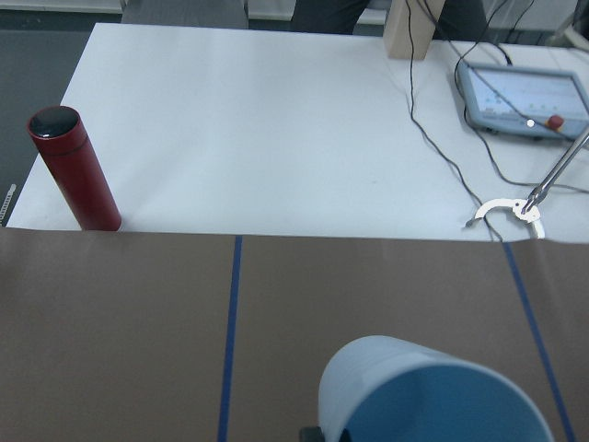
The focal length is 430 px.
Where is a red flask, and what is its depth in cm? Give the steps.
Pixel: (72, 166)
Edges: (56, 181), (98, 160)
Apparent size = √((98 − 56)² + (181 − 160)²) = 47 px
Actual size ≈ 6.1 cm
Depth = focal length × actual size ÷ apparent size = 430 × 6.1 ÷ 47 = 55.8 cm
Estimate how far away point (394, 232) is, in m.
0.739
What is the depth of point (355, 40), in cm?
105.3
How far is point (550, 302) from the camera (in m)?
0.569
